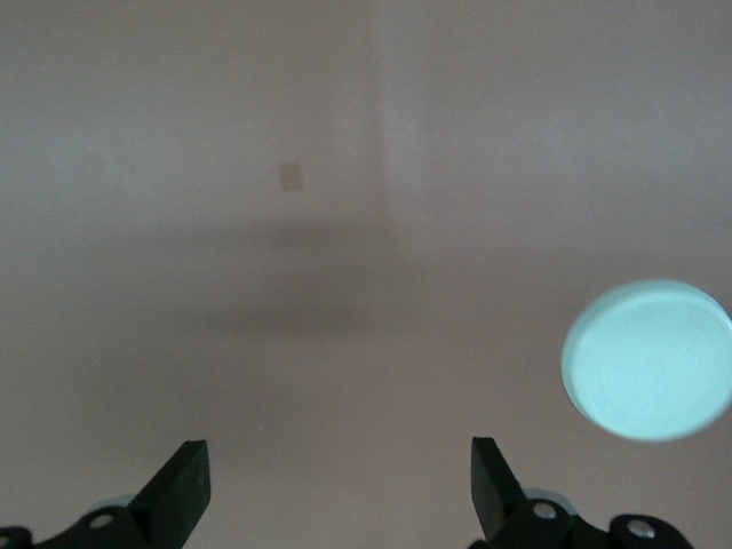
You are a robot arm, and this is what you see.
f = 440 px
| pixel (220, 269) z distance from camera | 0.502 metres |
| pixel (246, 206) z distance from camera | 0.482 metres |
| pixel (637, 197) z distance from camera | 0.439 metres |
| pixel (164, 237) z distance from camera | 0.500 metres |
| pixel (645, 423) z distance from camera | 0.467 metres |
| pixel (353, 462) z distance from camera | 0.543 metres |
